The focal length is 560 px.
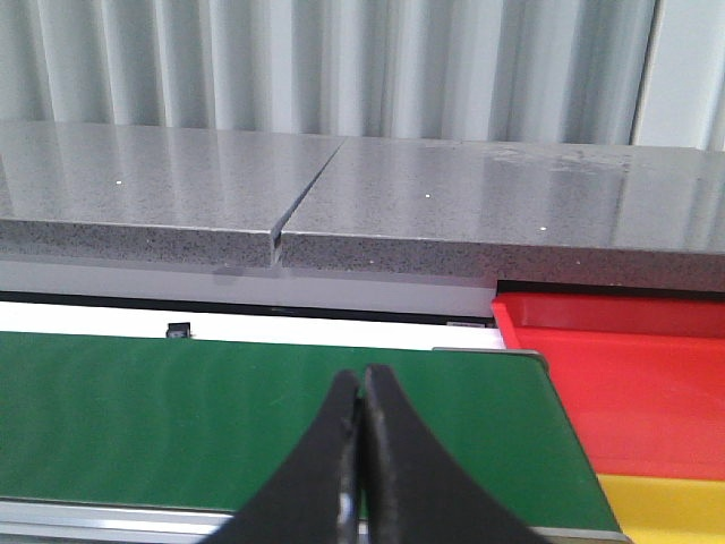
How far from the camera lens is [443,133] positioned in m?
1.117

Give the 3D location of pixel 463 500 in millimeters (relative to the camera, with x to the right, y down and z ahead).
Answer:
(13, 29, 68)

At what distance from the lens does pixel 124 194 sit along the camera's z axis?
65.3 centimetres

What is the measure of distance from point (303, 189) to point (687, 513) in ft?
1.667

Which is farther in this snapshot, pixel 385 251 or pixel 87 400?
pixel 385 251

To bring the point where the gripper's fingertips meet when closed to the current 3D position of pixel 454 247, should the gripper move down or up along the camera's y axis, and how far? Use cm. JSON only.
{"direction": "up", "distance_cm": 4.3}

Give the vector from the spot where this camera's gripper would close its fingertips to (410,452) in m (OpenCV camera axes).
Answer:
(0.004, -0.004, -0.036)

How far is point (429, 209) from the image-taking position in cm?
62.7

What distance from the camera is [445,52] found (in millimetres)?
1062

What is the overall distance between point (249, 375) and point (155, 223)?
0.854ft

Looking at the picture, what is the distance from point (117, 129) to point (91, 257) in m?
0.607

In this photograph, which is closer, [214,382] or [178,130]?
[214,382]

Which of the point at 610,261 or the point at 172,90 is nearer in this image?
the point at 610,261

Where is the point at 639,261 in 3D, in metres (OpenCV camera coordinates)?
(0.258, 0.002, 0.518)

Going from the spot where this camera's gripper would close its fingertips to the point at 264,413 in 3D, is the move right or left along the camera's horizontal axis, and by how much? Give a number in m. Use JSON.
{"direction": "left", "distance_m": 0.057}

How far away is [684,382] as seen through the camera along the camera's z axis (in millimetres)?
481

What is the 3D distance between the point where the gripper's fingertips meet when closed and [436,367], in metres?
0.259

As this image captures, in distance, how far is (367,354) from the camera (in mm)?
382

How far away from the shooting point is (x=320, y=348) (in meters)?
0.386

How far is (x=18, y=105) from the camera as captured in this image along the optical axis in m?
1.186

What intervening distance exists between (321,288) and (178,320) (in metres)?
0.147

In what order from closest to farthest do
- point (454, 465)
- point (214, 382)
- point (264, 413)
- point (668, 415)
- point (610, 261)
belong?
point (454, 465)
point (264, 413)
point (214, 382)
point (668, 415)
point (610, 261)

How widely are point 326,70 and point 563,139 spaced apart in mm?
477

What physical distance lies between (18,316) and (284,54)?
2.287 ft

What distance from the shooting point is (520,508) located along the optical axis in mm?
260

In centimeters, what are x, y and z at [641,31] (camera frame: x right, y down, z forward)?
(50.1, -40.3, 99.8)

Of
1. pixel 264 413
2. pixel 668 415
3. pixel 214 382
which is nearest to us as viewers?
pixel 264 413
